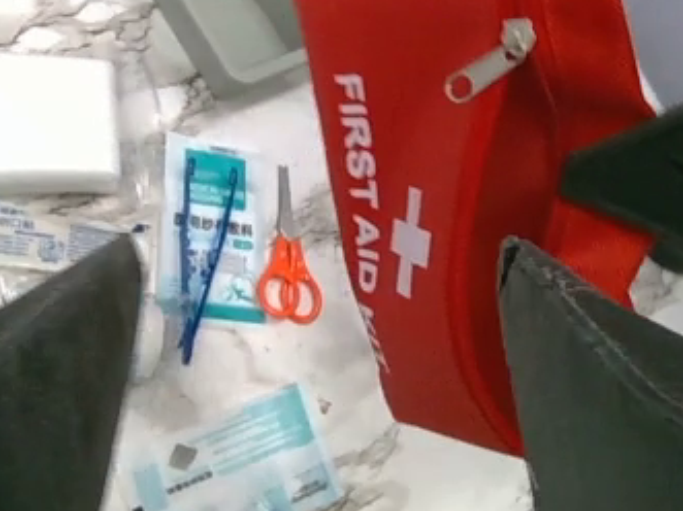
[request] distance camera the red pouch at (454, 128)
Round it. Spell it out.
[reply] twenty-five centimetres
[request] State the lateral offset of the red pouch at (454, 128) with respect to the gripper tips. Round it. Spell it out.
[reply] four centimetres to the right
